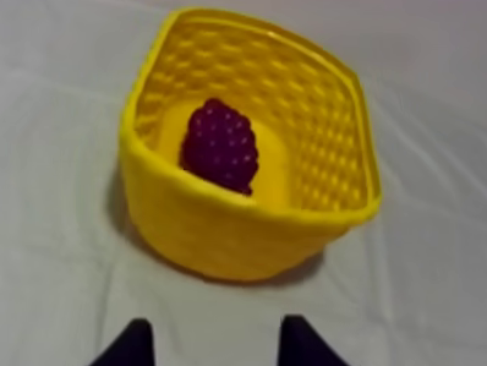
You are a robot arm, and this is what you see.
Find the true width of the yellow basket.
=> 0.171 m.
I'd like the distance from the camera to the yellow basket.
=> 0.300 m.
